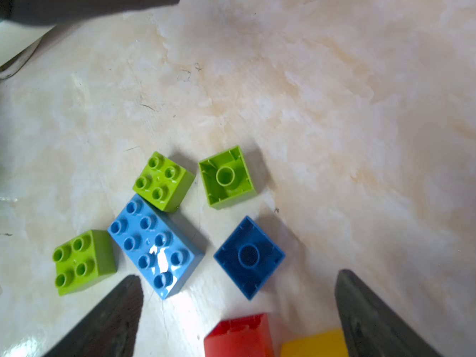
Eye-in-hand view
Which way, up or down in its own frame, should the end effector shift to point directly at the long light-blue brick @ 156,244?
Down.
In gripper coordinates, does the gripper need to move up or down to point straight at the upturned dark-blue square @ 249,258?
Down.
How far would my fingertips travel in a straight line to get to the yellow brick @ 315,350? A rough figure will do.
Around 0.07 m.
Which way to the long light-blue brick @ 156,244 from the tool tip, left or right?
Left.
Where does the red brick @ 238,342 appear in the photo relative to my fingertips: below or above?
Below.
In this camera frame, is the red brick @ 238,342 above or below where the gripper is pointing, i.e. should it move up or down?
Down.
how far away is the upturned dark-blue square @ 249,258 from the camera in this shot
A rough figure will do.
Around 0.15 m.
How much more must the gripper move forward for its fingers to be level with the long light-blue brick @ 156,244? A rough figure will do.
Around 0.05 m.
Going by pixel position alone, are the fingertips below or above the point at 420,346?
Above.
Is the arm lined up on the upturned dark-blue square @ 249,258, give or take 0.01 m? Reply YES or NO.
NO.
